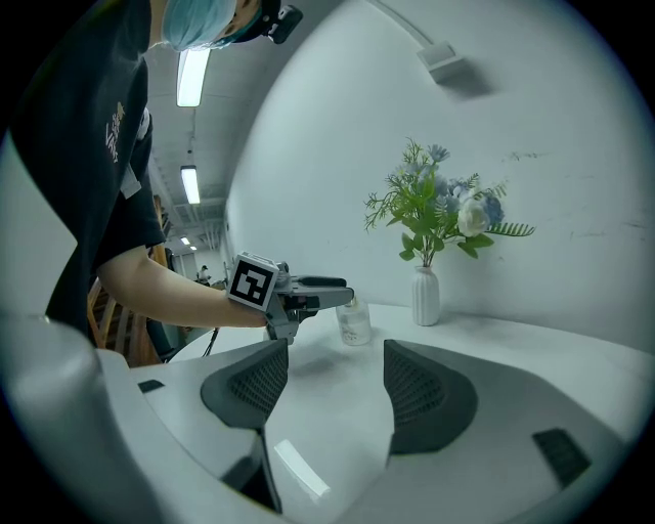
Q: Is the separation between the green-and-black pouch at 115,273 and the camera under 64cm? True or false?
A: Can't see any green-and-black pouch
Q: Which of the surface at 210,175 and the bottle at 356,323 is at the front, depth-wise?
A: The bottle at 356,323
